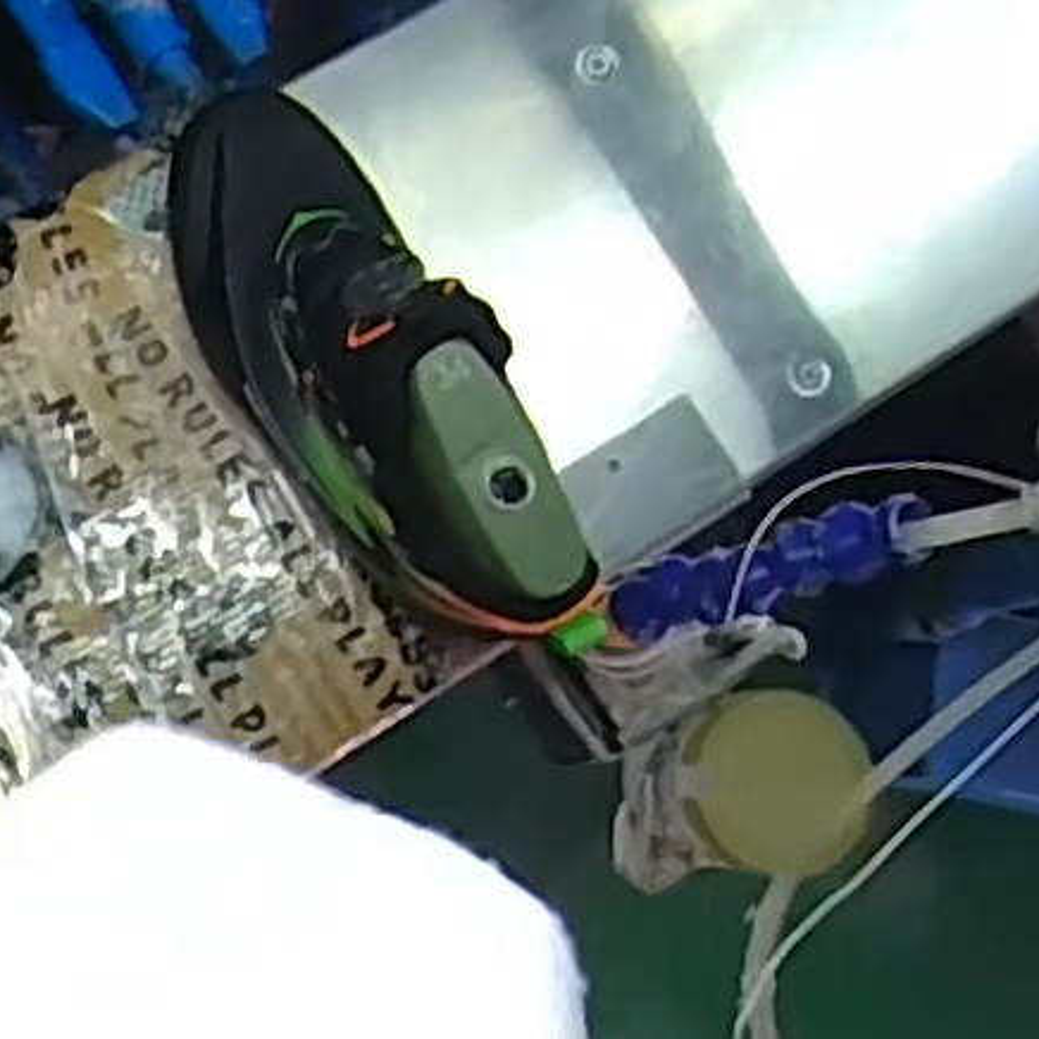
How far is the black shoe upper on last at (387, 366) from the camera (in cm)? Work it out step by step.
Endpoints: (202, 107), (606, 641)
Actual size ~ 23.4 cm
Apparent size = sqrt((606 - 202)**2 + (641 - 107)**2) = 670 px
Focal length ~ 1510 px
Distance from the camera = focal length * actual size / apparent size = 1510 * 23.4 / 670 = 52.7 cm
